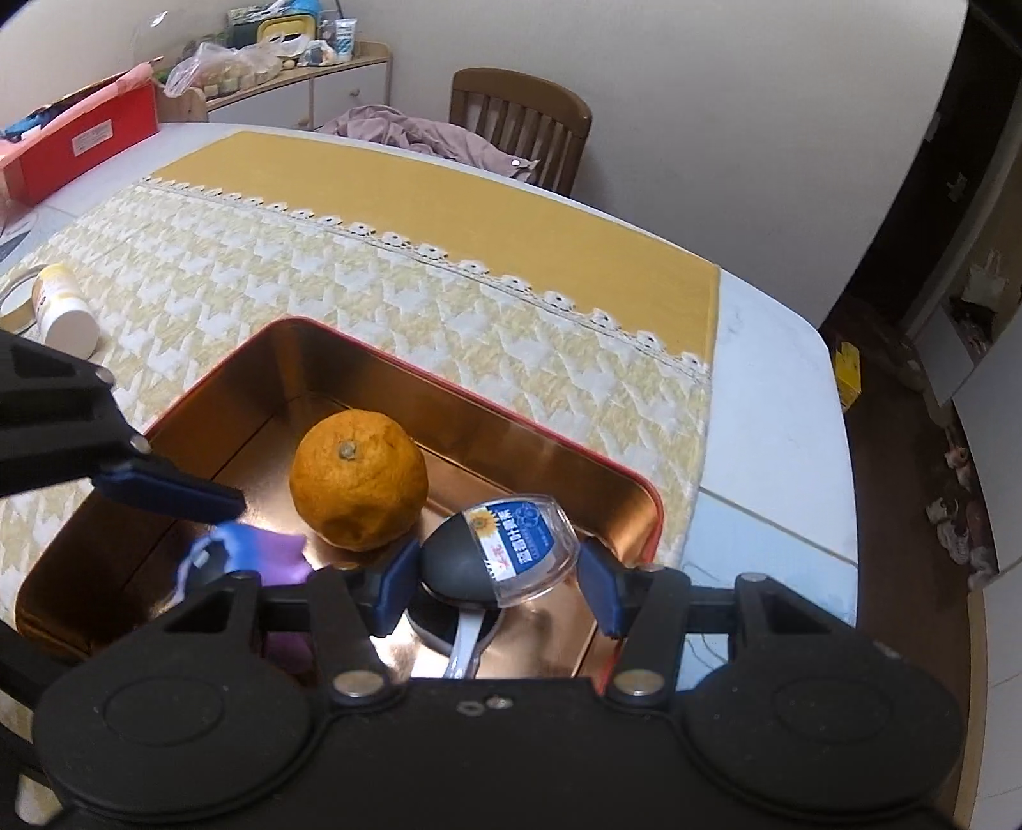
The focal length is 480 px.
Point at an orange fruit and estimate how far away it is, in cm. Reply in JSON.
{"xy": [359, 485], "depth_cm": 15.7}
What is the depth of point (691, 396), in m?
0.29
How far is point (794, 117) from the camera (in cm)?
70.5
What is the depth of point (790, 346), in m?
0.36
